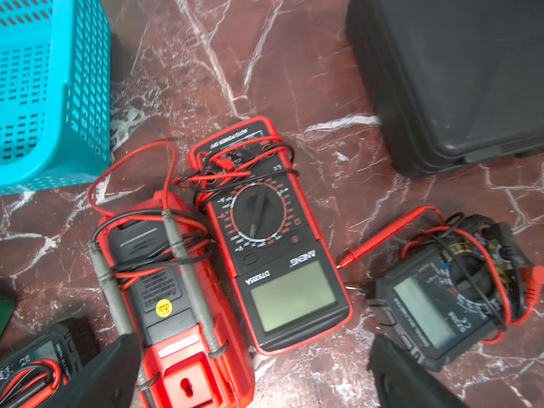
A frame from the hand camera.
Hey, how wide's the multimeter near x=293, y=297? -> Approx. 83 mm.
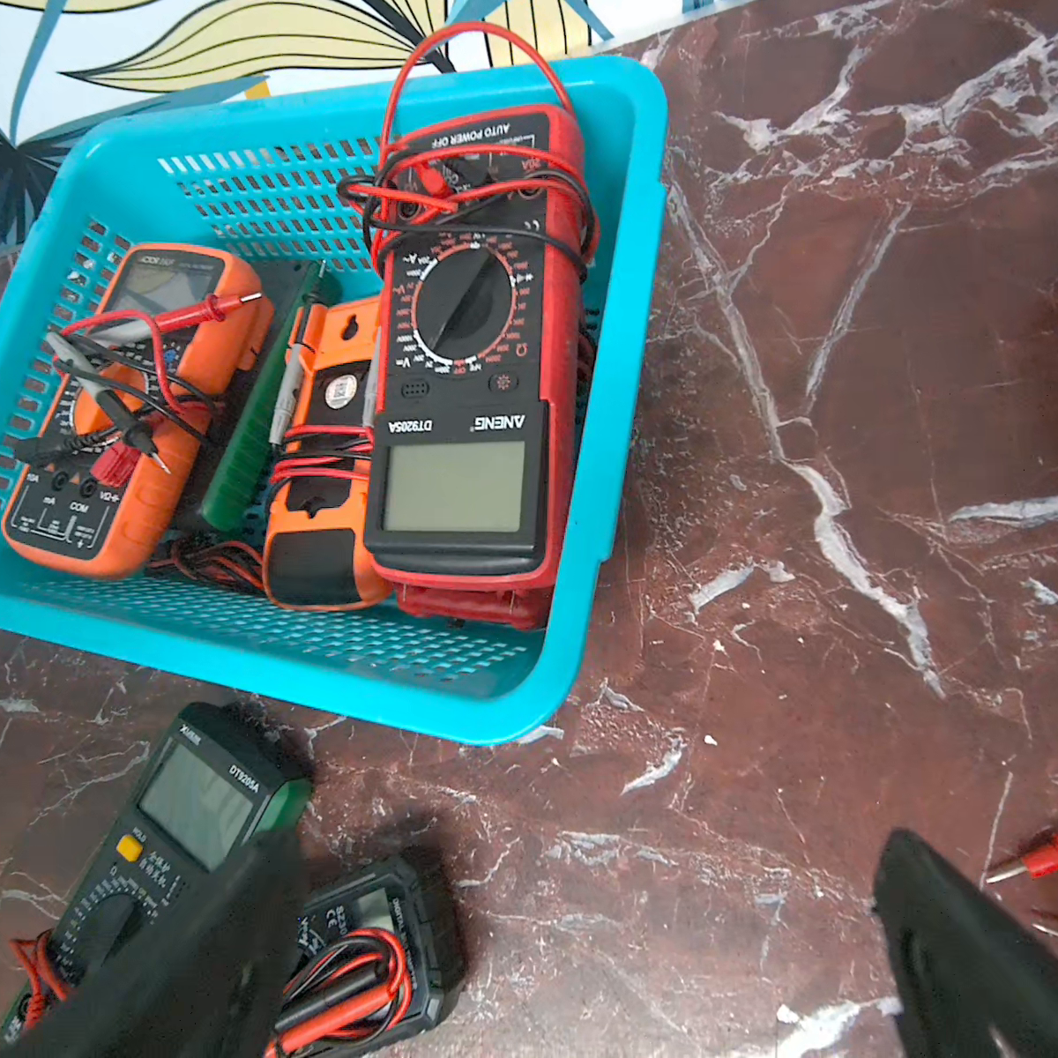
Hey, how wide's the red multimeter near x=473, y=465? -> Approx. 86 mm.
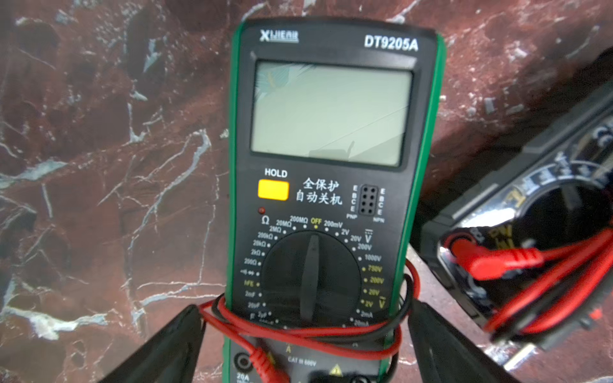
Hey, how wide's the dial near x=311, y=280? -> Approx. 43 mm.
